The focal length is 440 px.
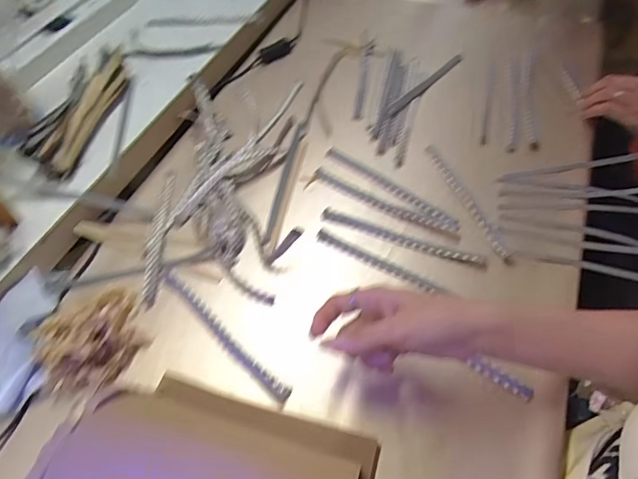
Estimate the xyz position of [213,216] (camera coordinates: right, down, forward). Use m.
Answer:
(-0.124, -0.027, 0.530)

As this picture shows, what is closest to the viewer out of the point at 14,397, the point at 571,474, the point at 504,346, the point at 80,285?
the point at 504,346

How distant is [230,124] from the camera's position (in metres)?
0.642

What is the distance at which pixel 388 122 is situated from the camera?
23.61 inches

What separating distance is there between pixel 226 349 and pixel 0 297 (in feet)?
0.803

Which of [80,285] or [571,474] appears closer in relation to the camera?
[571,474]

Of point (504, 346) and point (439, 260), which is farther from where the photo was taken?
point (439, 260)

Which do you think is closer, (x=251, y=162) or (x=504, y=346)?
(x=504, y=346)

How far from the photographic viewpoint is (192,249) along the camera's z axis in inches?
20.23

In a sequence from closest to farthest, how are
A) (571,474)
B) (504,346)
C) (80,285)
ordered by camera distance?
(504,346) < (571,474) < (80,285)

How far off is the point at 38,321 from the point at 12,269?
2.73 inches

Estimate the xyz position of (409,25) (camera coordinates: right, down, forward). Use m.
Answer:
(0.177, -0.415, 0.853)

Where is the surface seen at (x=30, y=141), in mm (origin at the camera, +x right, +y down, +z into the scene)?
(-322, -110, 515)

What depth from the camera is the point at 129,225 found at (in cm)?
53.4

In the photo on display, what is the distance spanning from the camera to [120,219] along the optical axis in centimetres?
53.5

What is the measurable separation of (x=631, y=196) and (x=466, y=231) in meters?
0.210

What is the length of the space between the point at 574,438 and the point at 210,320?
0.368 m

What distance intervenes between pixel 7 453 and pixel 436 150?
1.841 feet

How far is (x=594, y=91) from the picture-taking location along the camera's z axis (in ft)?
1.812

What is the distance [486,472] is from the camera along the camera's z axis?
371 millimetres

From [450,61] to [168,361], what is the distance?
561mm

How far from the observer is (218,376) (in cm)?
42.5

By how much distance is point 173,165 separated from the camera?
0.573 m
